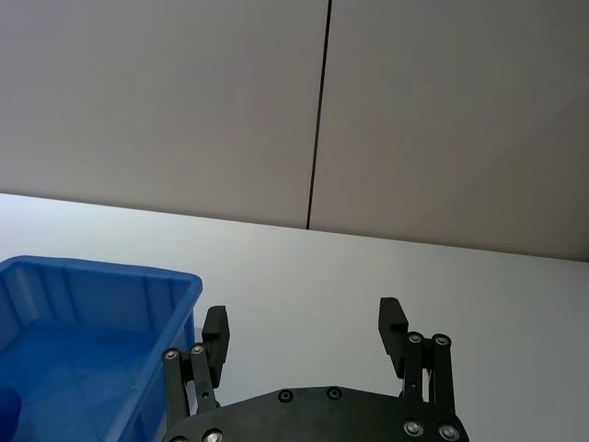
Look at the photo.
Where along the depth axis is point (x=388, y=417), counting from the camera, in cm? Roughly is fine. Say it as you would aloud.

Ten centimetres.

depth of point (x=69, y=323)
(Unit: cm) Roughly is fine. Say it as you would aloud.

Thirty-five centimetres.

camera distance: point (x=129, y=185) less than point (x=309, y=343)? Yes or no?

No.

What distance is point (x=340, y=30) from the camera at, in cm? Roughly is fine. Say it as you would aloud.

Forty-four centimetres.

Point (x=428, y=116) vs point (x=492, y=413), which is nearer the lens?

Point (x=492, y=413).

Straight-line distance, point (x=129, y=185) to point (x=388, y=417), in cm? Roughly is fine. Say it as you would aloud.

Fifty-five centimetres.

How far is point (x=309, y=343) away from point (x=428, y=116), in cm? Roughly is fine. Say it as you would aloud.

Thirty-two centimetres.

